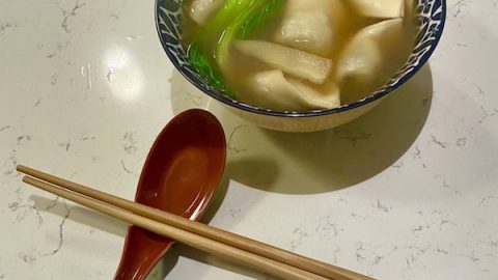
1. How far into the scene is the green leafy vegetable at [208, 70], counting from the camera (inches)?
approximately 19.7 inches
